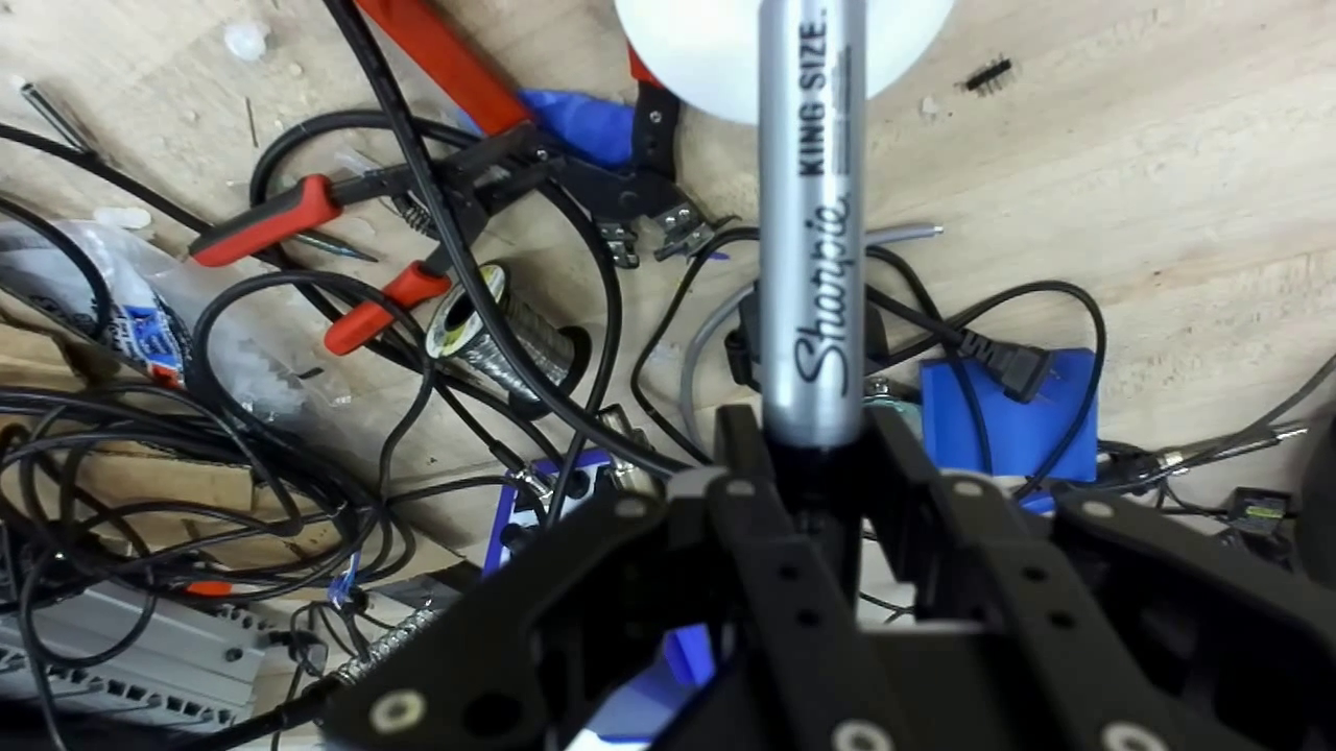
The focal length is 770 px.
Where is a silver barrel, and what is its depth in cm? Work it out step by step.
Pixel: (814, 34)
Opposite edges: (761, 224), (862, 224)
Apparent size = 862 − 761 = 101 px
Real size ≈ 1.9 cm
Depth = focal length × real size ÷ apparent size = 770 × 1.9 ÷ 101 = 14.5 cm
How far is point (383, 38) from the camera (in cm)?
26.5
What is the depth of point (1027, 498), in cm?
40.2
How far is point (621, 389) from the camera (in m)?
0.419
